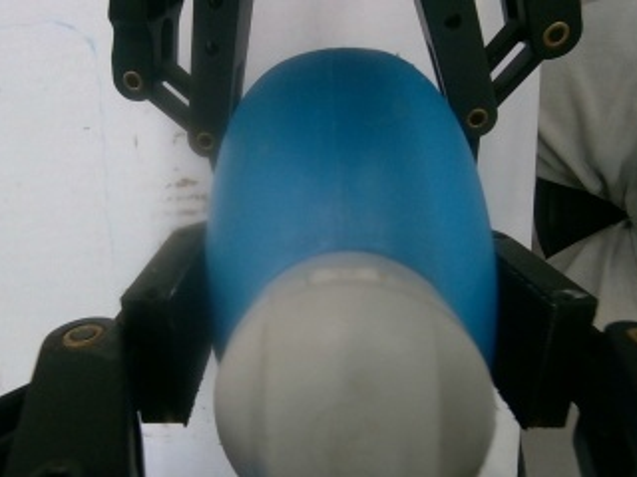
From the viewpoint of this shot, is the spot at [202, 338] under 20 centimetres away? Yes.
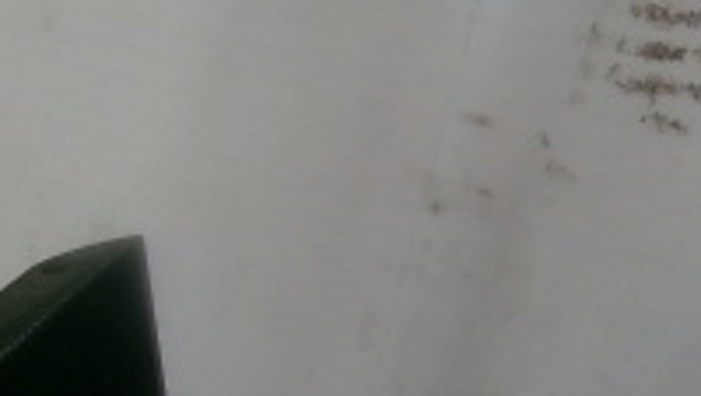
From the viewpoint of this shot, is the spot at [460, 141] under 10 centimetres away? No.
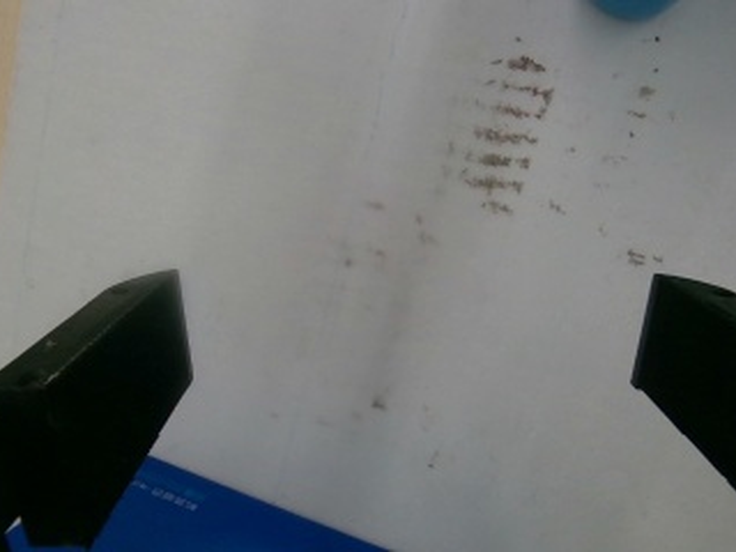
From the viewpoint of this shot, is the spot at [514, 320] under 20 centimetres away? No.
